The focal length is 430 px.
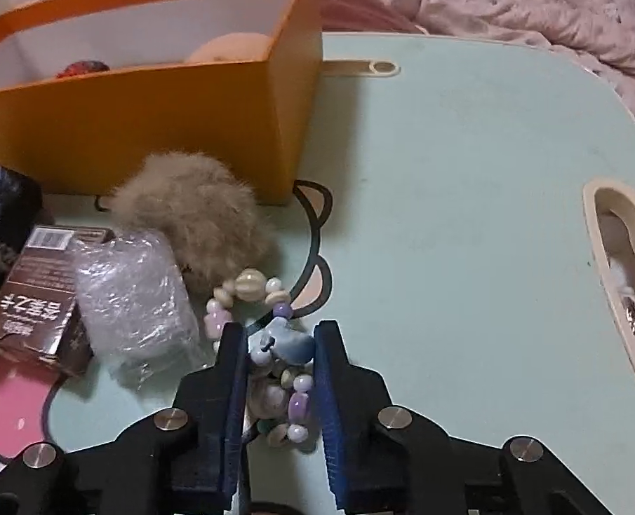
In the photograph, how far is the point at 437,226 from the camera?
0.181 m

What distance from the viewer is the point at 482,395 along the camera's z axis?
0.136 m

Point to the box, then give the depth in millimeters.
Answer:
[109, 119], 157 millimeters

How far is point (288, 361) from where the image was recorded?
11.9cm

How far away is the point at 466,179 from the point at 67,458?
19.2cm

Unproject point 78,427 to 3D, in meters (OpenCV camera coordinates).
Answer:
(-0.085, 0.065, 0.130)

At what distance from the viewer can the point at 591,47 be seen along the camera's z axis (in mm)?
600

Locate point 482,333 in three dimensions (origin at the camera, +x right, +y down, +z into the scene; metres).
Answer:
(0.061, 0.029, 0.150)

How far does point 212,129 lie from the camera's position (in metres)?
0.158

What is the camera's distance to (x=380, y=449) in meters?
0.074

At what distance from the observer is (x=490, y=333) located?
0.149 meters

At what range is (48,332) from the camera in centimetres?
12.9

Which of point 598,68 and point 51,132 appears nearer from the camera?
point 51,132

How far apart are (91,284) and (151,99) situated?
74 mm

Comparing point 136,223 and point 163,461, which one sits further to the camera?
point 136,223

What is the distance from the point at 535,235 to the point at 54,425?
0.210 metres

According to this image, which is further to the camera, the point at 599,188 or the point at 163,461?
the point at 599,188

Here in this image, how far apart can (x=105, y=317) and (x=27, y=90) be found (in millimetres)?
110
